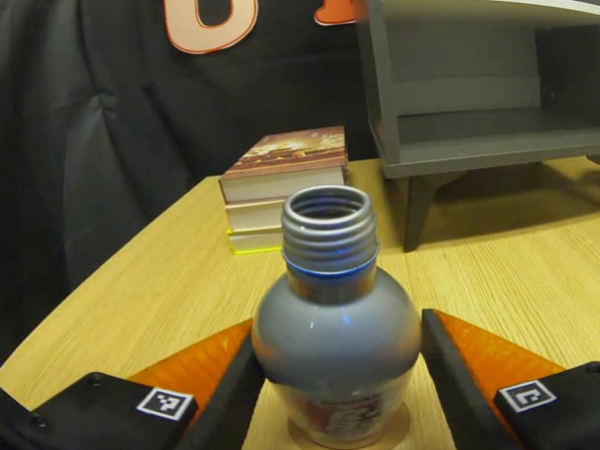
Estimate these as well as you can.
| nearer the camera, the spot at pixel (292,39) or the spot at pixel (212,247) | the spot at pixel (212,247) |
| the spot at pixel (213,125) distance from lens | 32.3 inches |
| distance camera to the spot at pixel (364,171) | 27.0 inches |
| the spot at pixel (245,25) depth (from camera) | 25.6 inches |
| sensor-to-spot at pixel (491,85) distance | 18.2 inches |
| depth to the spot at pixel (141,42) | 28.3 inches |
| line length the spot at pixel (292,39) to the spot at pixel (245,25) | 5.3 inches |
